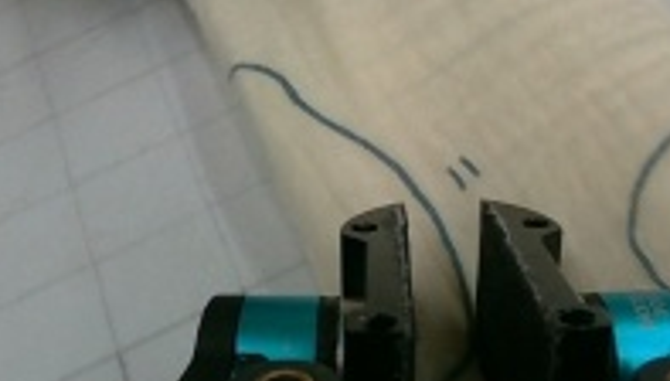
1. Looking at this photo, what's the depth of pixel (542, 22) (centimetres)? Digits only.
12.2
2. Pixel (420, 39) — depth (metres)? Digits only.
0.123
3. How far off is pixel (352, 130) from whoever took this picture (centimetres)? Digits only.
12.1
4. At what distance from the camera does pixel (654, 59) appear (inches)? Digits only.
4.5
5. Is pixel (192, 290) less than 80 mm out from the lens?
no
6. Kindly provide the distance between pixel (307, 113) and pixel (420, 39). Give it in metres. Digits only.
0.022
